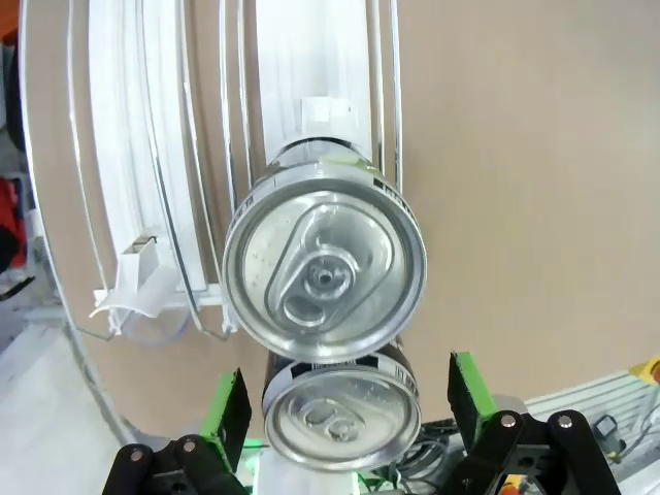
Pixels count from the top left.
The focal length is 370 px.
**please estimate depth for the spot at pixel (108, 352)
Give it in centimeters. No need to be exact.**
Estimated at 28 centimeters.

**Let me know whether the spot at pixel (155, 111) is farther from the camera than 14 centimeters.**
Yes.

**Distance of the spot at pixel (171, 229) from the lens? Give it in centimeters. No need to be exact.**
Somewhere near 23 centimeters.

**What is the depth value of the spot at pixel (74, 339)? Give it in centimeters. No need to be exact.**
The depth is 128 centimeters.

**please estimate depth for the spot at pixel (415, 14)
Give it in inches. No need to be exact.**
It's 8 inches away.

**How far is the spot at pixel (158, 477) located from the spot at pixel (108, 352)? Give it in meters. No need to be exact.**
Just about 0.24 meters.

